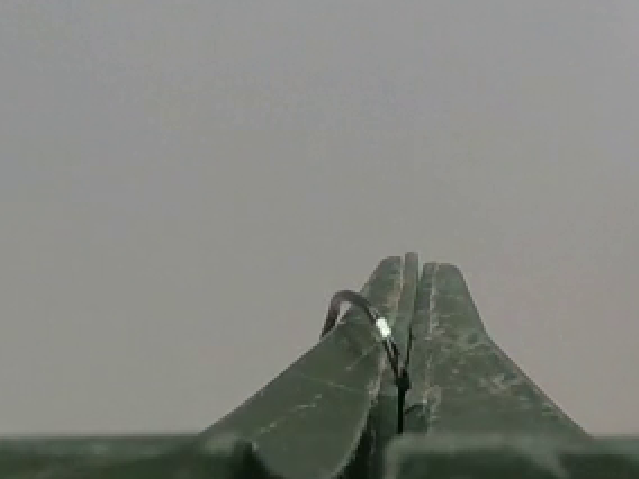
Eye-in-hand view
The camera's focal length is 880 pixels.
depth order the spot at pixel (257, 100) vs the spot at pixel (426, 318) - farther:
The spot at pixel (257, 100)
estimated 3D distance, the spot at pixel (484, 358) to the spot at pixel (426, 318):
1.7 cm
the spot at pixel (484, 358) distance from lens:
9.8 cm
